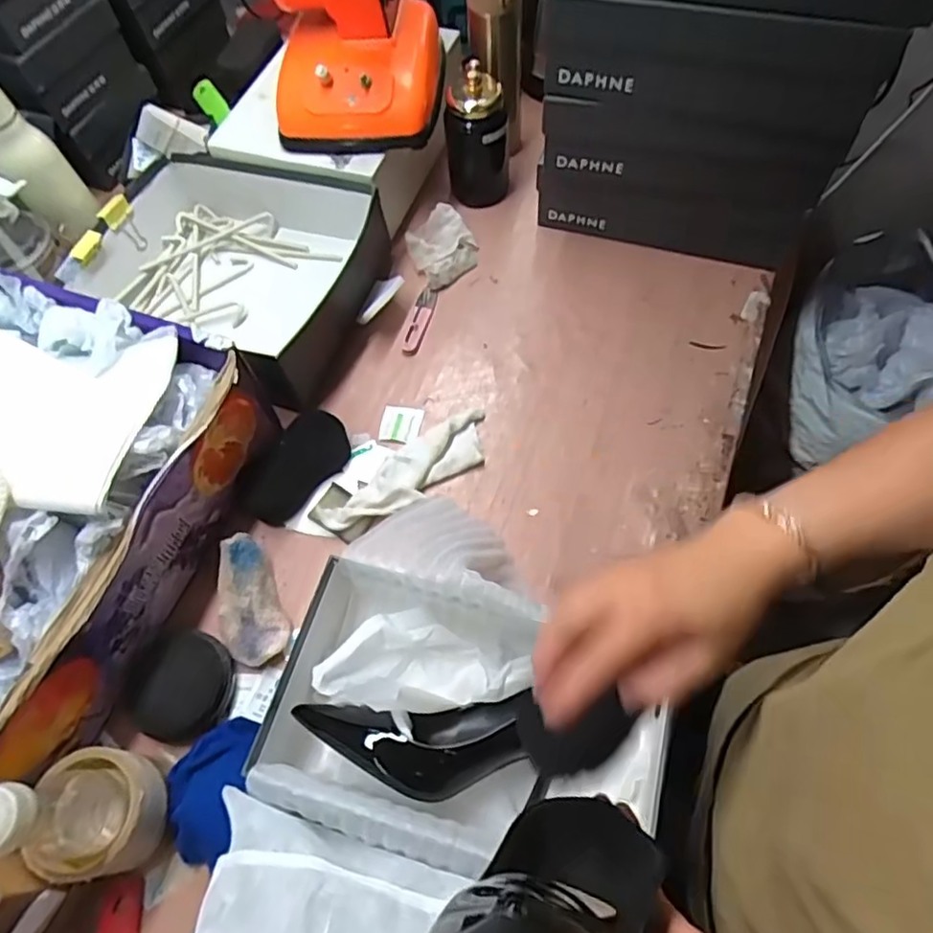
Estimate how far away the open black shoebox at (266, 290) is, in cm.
76.3
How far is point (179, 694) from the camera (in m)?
0.567
